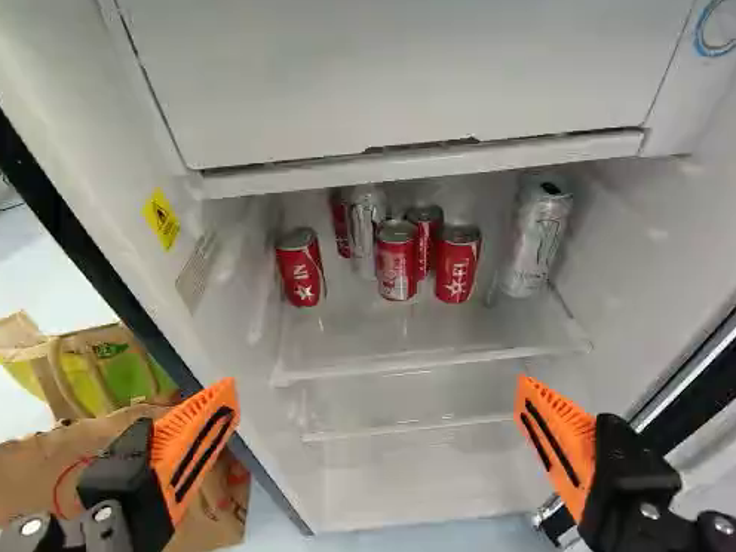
Sweeping your eyes across from the left edge, would the silver can @ (x=542, y=205) be seen after or before the midpoint?
after
Suppose the image is cut in two down the middle and only the left piece is saved. Is the silver can @ (x=542, y=205) in the saved piece?
no
